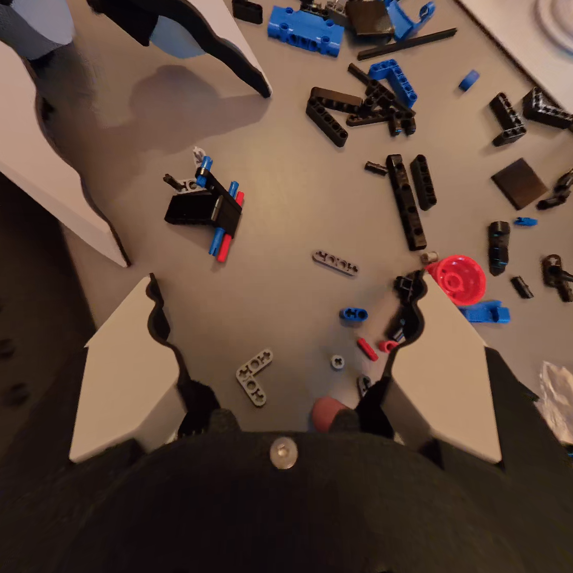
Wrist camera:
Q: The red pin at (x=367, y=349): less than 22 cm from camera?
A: Yes.
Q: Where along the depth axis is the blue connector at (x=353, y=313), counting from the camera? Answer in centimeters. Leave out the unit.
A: 14.5
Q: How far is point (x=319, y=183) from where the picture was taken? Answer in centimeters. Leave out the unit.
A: 16.6
